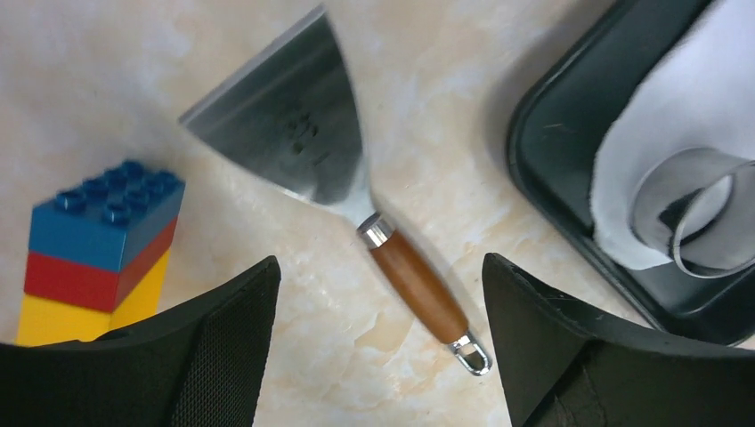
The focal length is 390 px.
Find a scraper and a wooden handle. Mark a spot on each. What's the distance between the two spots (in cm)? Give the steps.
Scraper: pixel (276, 119), depth ≈ 19.3 cm
Wooden handle: pixel (418, 285), depth ≈ 21.6 cm
Difference in the image plane ≈ 11.4 cm
Depth difference = 21.6 - 19.3 = 2.3 cm
Straight-line distance = sqrt(difference in the image plane^2 + depth difference^2) = sqrt(11.4^2 + 2.3^2) = 11.6 cm
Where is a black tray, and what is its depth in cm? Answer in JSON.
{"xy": [701, 309], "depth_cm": 27.6}
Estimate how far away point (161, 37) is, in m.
0.176
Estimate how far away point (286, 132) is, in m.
0.195
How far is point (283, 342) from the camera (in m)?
0.247
